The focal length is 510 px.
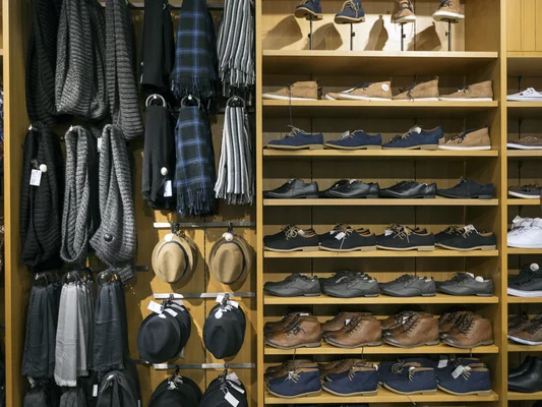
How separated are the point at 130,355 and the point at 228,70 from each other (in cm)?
180

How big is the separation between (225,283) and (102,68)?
1.43 meters

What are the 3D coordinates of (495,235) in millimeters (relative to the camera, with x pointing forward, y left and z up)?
(2874, -1263, -180)

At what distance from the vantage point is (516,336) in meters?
2.91

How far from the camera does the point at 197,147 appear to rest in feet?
9.28

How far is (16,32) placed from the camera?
2.82m

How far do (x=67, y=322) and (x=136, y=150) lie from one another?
1.08 m

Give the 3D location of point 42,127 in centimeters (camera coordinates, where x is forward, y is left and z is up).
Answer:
(289, 130, 43)

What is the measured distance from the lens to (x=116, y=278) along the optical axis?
2953 millimetres

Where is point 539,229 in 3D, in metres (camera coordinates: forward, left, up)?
(2.88, -1.51, -0.15)

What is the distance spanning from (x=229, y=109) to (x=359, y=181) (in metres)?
0.84

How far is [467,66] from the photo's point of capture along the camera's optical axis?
3027 mm

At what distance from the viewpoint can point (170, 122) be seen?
2.95 meters

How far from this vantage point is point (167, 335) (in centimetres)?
274

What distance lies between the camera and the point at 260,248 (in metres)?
2.78

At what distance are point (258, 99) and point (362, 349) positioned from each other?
4.86 feet

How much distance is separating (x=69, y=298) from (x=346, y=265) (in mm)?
1634

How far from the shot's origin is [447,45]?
3222 millimetres
